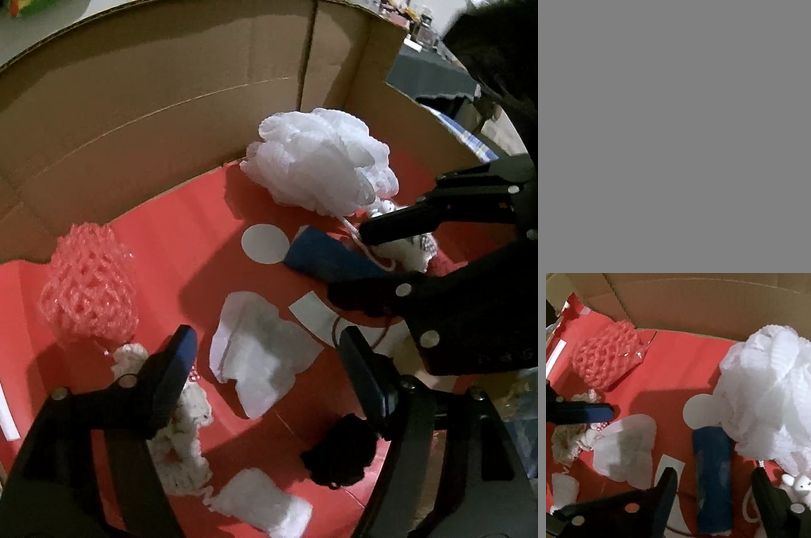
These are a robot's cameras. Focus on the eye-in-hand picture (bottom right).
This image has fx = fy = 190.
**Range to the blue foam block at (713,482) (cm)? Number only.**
11.2

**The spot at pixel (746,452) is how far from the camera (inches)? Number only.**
3.5

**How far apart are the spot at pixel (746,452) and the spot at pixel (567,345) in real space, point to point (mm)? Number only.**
234

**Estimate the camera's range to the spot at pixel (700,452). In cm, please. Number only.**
12.7

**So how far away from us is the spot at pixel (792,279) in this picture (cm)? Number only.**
8.6

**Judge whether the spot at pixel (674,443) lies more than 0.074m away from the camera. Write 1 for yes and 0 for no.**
1

